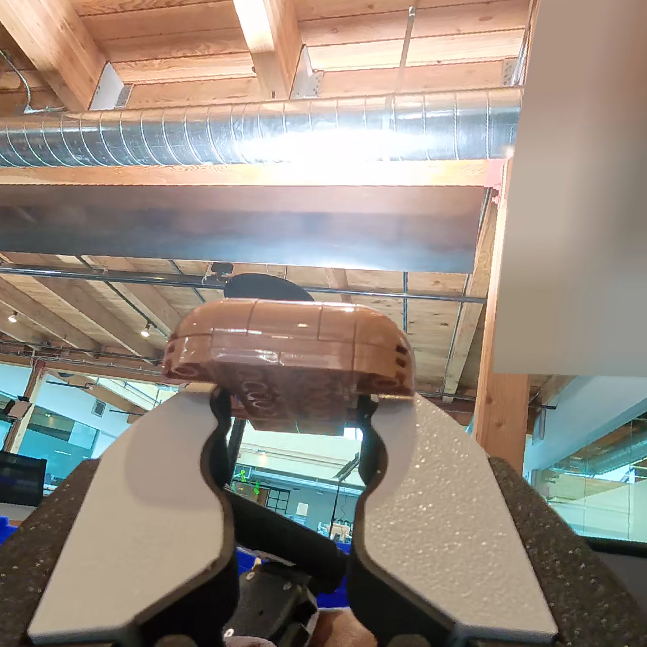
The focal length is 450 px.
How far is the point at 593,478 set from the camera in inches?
187.98

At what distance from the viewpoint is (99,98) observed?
9.796ft

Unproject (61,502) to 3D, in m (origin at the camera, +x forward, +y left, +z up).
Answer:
(0.074, 0.048, -0.033)

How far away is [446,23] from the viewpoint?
2.564 meters

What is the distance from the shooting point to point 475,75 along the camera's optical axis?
2666 millimetres

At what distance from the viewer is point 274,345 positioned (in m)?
0.104

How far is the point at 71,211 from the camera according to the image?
3109mm

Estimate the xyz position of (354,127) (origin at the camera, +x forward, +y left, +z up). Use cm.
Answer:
(215.8, -11.5, 79.3)

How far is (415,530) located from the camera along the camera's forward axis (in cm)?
7.2

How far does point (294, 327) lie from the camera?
10.5 cm

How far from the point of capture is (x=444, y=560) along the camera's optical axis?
0.067 m
